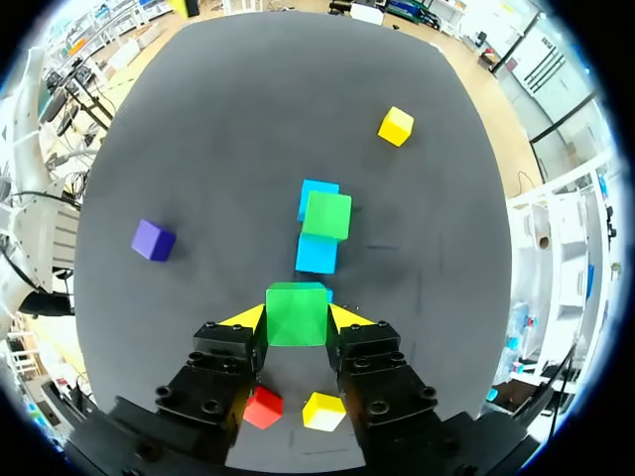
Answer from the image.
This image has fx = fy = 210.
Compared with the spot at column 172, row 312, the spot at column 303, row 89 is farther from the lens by 6 cm.
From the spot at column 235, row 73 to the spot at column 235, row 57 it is 5 cm.
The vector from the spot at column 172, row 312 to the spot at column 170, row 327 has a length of 2 cm.
